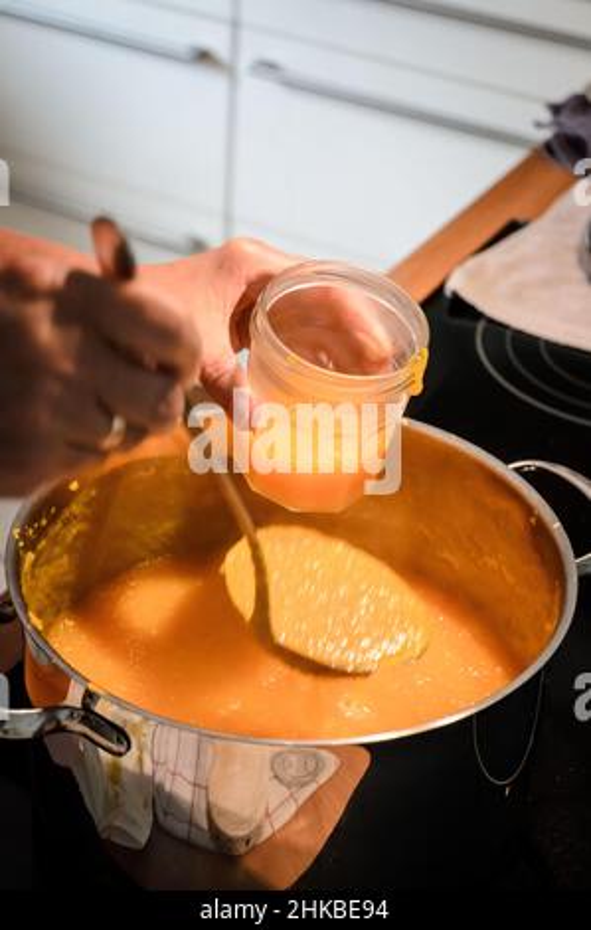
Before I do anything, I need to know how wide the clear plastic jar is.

3.3in

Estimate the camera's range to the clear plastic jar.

29.6in

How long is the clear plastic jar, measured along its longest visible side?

4.8in

